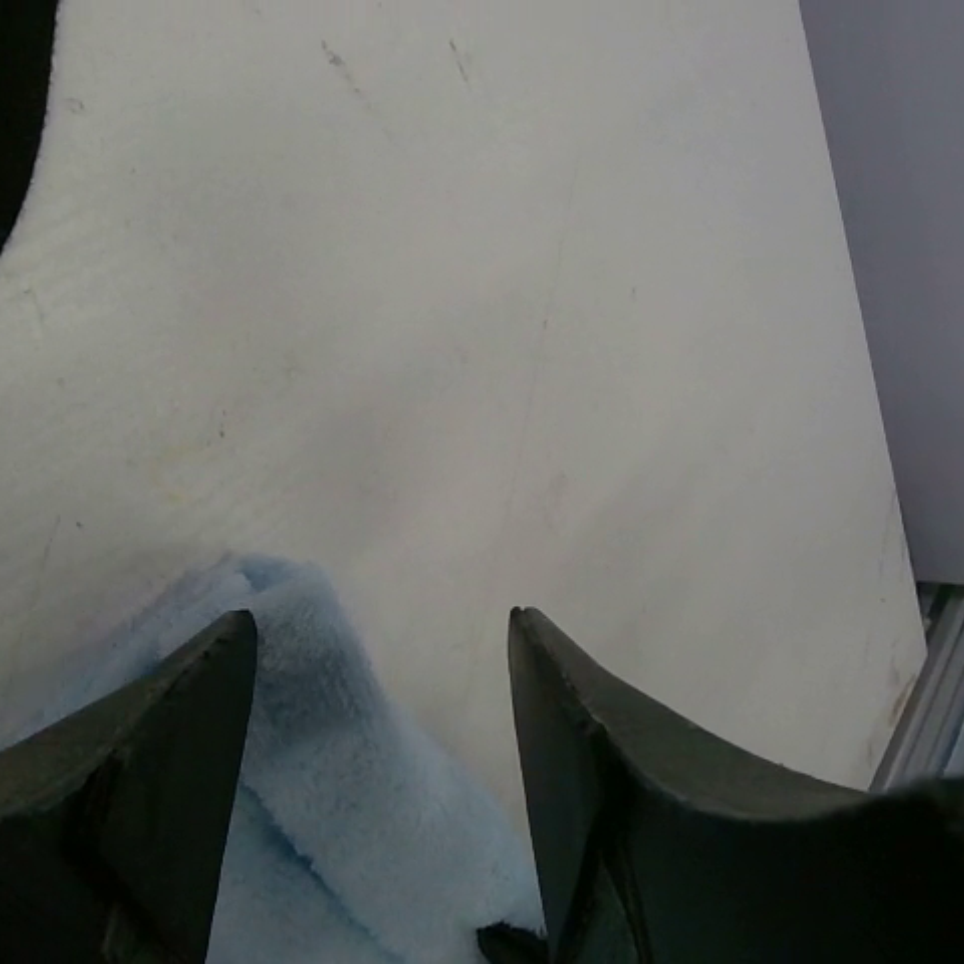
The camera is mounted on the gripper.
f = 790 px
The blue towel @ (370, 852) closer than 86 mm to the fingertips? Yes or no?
Yes.
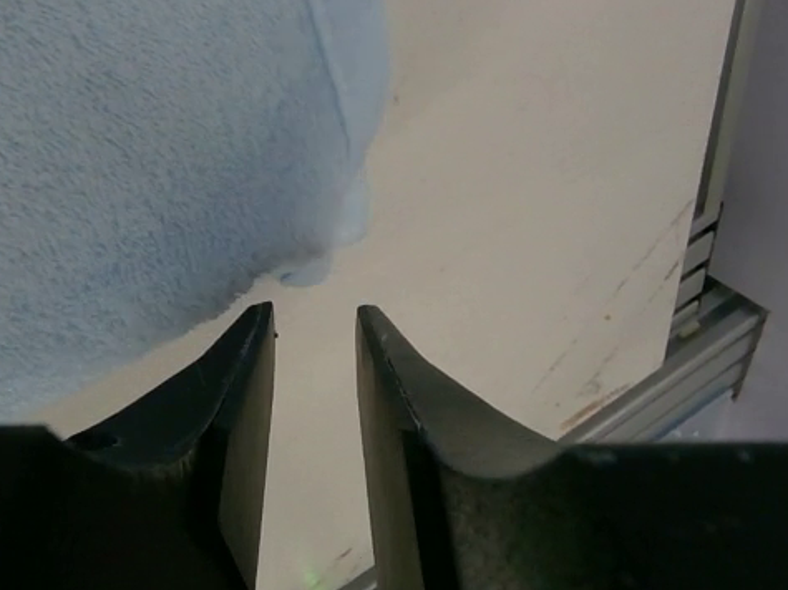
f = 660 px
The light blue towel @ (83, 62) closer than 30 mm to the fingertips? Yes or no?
No.
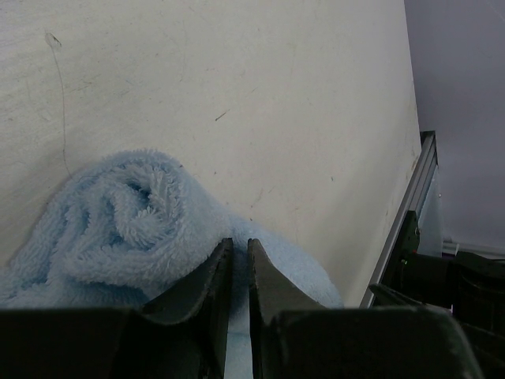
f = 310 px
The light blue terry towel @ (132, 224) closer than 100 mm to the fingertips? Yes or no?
Yes.
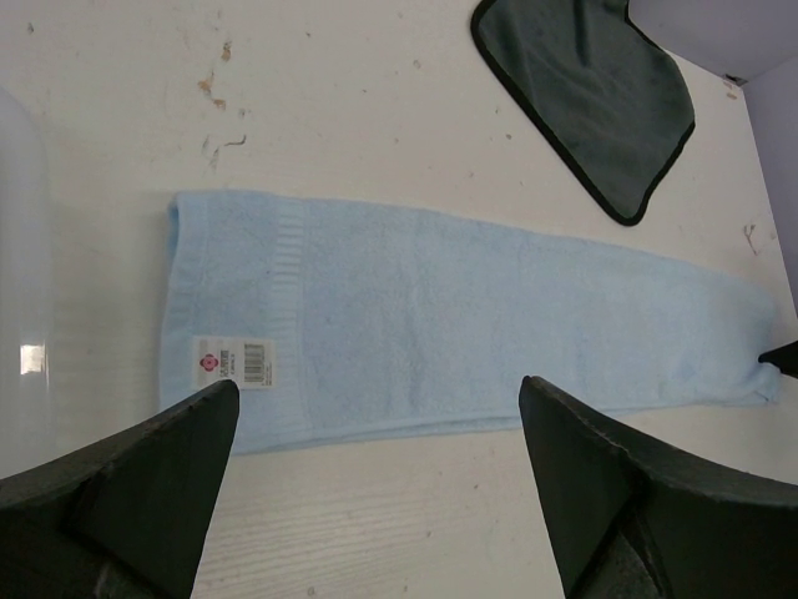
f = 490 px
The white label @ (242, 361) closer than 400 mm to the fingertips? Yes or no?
Yes.
